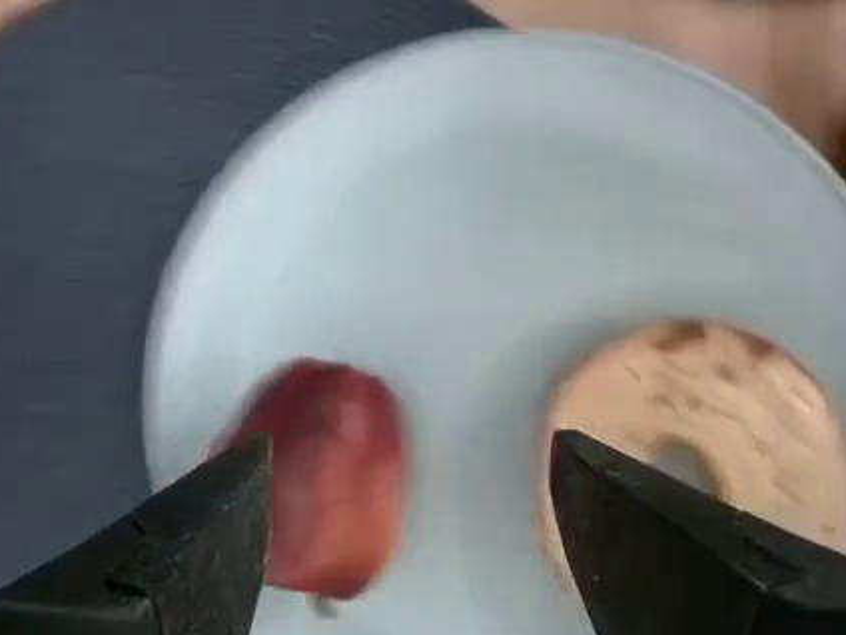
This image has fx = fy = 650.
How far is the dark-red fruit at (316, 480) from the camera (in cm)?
20.1
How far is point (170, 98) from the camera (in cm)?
28.4
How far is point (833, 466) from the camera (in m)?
0.207
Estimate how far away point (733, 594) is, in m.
0.063
